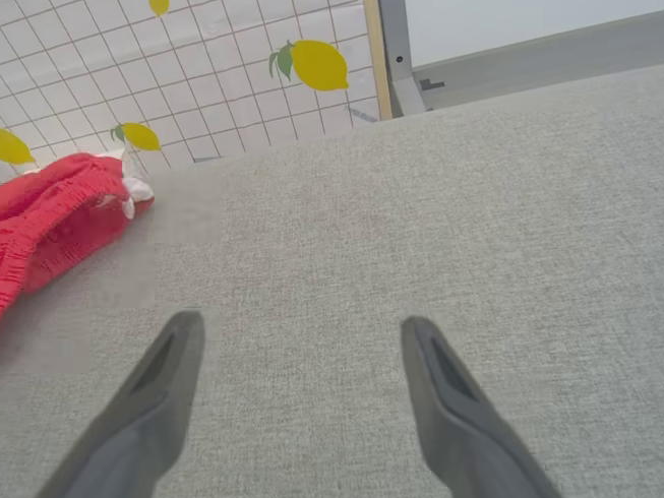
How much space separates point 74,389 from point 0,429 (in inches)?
1.49

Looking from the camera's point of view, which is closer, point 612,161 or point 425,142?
point 612,161

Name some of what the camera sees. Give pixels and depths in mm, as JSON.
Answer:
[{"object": "lemon-patterned tiled wall", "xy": [42, 41], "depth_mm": 760}, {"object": "elastic waistband", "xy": [20, 242], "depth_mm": 250}]

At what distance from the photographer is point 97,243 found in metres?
0.30

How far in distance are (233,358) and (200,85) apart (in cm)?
70.7

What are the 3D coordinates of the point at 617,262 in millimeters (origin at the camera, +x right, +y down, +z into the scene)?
(118, 6, 219)

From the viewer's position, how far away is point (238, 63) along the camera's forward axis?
2.637ft

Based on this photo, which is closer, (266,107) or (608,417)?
(608,417)

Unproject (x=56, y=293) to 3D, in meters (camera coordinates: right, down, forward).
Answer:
(-0.159, 0.025, 0.276)

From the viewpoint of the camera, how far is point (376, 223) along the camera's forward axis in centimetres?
26.6

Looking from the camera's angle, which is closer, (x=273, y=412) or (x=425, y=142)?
(x=273, y=412)

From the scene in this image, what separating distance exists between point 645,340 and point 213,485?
0.17 meters

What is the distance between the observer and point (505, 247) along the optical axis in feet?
0.77

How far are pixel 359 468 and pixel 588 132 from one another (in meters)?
0.23

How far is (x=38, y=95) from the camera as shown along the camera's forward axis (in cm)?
82.0

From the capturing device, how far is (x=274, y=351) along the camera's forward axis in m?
0.21

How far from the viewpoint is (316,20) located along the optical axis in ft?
2.51

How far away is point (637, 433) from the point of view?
0.17 m
